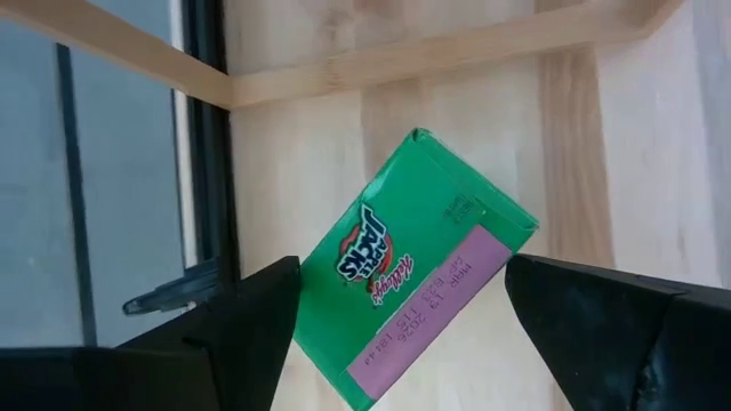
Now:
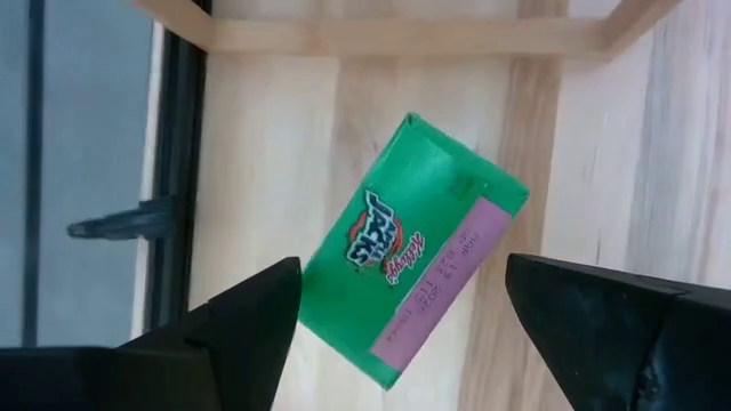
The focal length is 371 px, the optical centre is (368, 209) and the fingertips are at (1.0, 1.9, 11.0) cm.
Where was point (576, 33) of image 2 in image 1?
[604, 15]
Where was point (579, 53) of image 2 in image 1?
[611, 35]
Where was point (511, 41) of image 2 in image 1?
[531, 39]
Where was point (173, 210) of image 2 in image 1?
[218, 272]
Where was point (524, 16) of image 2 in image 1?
[543, 10]
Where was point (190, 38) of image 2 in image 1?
[209, 99]
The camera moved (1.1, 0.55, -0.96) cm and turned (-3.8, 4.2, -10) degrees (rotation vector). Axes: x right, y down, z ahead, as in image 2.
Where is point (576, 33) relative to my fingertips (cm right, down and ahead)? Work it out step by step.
Match in image 1: (604, 15)
Lens distortion: small
Without the rotation = (604, 15) rotated by (3.8, -4.2, 10) degrees = (606, 34)
Shift in x = 606 - 576 = 30 px
Pixels from centre = 606 - 368 = 238 px
Depth = (focal length * move right - pixels from centre * move ahead) / shift = (371 * 1.1 - 238 * (-0.96)) / 30 = (408.1 - (-228.48)) / 30 = 636.58 / 30 = 21.2 cm
Right of the camera ≈ 12.0 cm
Down from the camera ≈ -10.2 cm
From the fingertips = (right, down, depth) - fingertips = (12.0, -10.2, 21.2) - (1.0, 1.9, 11.0) = (11.0, -12.1, 10.2) cm
Would the fingertips close on that exact spot? no
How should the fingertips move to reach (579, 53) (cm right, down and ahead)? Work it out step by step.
Match in image 1: (611, 35)
Lens distortion: small
Without the rotation = (611, 35) rotated by (3.8, -4.2, 10) degrees = (608, 56)
Shift in x = 608 - 579 = 29 px
Pixels from centre = 608 - 368 = 240 px
Depth = (focal length * move right - pixels from centre * move ahead) / shift = (371 * 1.1 - 240 * (-0.96)) / 29 = (408.1 - (-230.4)) / 29 = 638.5 / 29 = 22.0 cm
Right of the camera ≈ 12.7 cm
Down from the camera ≈ -9.4 cm
From the fingertips = (right, down, depth) - fingertips = (12.7, -9.4, 22.0) - (1.0, 1.9, 11.0) = (11.7, -11.3, 11.0) cm
Would the fingertips close on that exact spot? no
